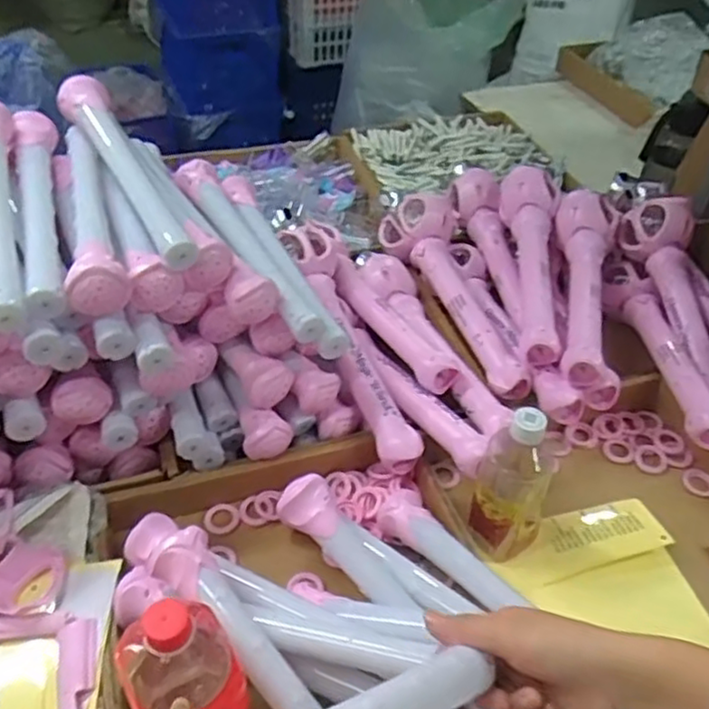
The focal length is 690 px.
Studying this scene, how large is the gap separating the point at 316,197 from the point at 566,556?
0.69 meters

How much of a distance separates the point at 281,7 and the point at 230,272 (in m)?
1.71

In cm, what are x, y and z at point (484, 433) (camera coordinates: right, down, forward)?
(14.1, 8.6, 75.5)

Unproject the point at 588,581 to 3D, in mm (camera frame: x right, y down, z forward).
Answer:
(240, 234, 712)

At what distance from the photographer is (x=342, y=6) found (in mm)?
2063

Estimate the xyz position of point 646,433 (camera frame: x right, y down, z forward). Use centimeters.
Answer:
(36.0, 9.8, 85.6)

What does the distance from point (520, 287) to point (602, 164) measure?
0.42 meters

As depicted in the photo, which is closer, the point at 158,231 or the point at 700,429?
the point at 158,231

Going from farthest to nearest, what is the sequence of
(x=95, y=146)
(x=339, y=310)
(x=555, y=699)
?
(x=339, y=310), (x=95, y=146), (x=555, y=699)

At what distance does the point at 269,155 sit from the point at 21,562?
804 millimetres

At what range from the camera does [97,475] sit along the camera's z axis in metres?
0.74

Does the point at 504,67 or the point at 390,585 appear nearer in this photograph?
the point at 390,585

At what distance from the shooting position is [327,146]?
123.4cm

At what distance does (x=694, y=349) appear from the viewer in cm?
85.7

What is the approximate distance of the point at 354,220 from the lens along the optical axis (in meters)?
1.07

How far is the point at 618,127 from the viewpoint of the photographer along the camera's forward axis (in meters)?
1.46

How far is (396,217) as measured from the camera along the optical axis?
37.72 inches

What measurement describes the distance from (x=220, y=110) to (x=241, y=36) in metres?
0.24

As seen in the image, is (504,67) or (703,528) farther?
(504,67)

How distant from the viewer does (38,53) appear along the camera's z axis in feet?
4.40

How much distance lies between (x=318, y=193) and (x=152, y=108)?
1.40m

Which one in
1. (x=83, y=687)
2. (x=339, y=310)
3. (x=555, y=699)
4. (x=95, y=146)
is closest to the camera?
(x=555, y=699)

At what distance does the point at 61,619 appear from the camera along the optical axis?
0.61m
